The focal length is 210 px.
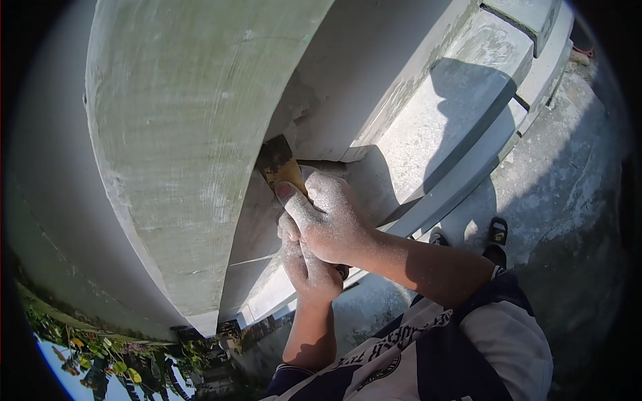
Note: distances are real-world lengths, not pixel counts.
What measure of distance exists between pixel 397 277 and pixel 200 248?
0.636 ft

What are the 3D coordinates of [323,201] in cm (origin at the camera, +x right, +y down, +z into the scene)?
(0.2, 0.0, 18.7)

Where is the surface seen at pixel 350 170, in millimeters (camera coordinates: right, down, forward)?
(45, -47, 306)

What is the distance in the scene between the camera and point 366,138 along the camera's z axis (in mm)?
252

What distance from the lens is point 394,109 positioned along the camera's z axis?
22.8 centimetres

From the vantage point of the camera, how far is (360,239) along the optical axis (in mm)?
190

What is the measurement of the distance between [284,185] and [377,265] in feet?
0.41

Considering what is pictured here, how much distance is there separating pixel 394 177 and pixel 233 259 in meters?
0.33

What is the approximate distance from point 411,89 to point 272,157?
0.19 metres

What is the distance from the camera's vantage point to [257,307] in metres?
0.74

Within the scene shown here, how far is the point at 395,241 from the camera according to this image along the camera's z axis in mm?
210

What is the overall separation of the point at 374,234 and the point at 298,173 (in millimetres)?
98

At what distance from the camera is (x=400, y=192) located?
0.25 m

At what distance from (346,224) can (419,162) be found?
0.420 ft

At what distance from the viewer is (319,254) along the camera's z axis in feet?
0.60

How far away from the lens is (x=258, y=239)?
34.1 centimetres

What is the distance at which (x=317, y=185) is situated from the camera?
19.2cm

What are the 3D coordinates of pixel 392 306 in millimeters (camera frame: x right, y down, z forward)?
(584, 858, 1449)
